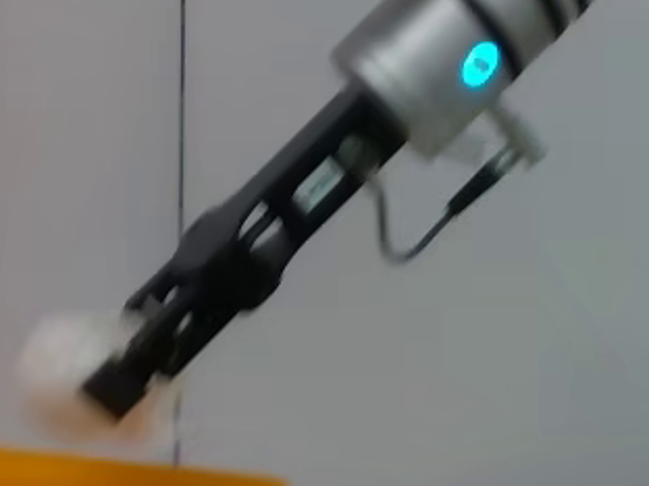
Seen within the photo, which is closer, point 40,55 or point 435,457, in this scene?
point 40,55

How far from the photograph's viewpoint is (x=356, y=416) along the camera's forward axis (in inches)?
32.92

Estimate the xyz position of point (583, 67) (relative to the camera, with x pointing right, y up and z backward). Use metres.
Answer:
(0.161, 0.109, -0.791)

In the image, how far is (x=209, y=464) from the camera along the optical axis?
0.86 meters

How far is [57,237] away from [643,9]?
0.38 metres

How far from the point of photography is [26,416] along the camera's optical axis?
703mm

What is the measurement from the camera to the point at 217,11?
2.789 feet

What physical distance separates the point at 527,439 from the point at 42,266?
1.055ft

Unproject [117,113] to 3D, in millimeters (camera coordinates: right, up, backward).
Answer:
(-125, 78, -788)

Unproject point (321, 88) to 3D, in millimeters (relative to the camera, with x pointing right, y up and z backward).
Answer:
(-2, 100, -835)

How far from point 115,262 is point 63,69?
0.410 ft

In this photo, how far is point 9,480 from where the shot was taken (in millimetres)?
540

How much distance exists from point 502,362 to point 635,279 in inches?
3.92

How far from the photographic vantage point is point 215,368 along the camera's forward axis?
0.86 m

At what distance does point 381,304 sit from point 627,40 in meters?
0.23

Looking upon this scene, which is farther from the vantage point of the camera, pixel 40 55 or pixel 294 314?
pixel 294 314

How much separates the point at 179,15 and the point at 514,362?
317 millimetres

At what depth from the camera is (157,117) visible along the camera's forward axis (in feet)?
2.74

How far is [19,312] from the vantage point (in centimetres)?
69.6

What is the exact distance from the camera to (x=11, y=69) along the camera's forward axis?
686 mm
